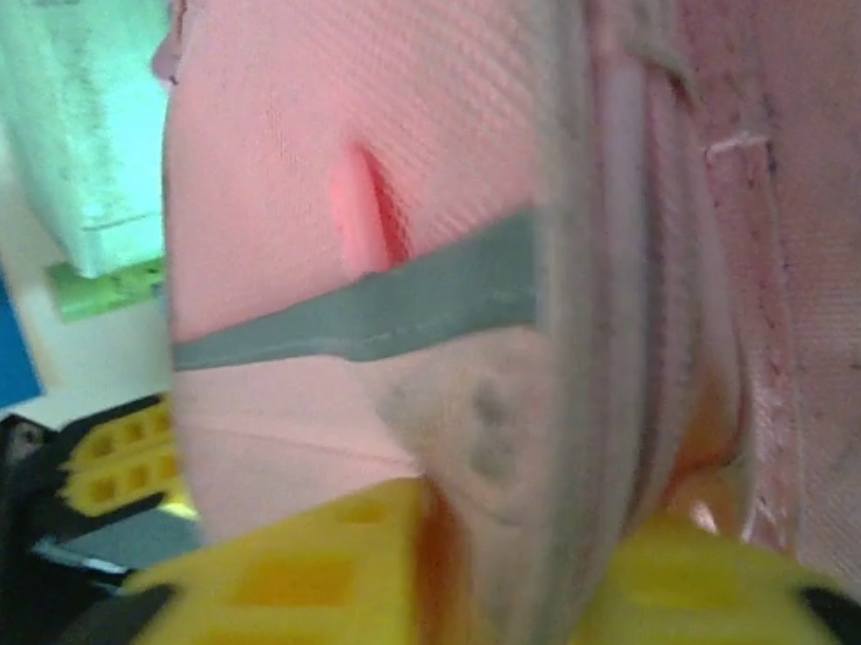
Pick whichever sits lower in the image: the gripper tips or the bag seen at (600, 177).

The gripper tips

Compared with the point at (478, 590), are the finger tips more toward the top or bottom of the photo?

Top

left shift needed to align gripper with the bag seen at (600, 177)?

No

